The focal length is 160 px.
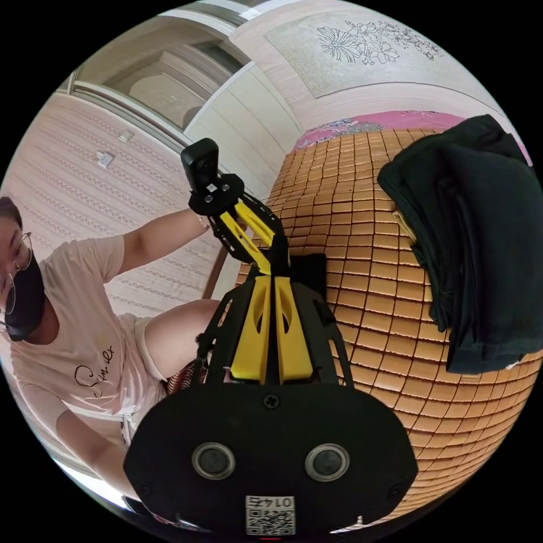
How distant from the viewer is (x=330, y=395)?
0.144 ft

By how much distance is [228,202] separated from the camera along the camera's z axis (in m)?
0.185

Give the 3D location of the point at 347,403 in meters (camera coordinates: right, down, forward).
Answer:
(0.026, 0.044, 0.041)

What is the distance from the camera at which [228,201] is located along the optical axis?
0.185 metres

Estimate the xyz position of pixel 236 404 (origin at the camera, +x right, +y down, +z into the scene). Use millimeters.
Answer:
(-12, 43, 42)

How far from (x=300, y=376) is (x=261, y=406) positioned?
2.2cm

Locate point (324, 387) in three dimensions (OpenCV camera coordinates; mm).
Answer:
(19, 40, 47)

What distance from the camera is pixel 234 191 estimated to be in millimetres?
187

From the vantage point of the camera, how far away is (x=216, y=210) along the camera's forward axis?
18.3cm

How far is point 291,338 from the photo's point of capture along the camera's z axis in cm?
7.3

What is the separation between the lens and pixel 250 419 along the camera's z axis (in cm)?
3.8

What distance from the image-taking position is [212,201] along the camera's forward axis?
0.611ft

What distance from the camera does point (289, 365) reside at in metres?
0.062
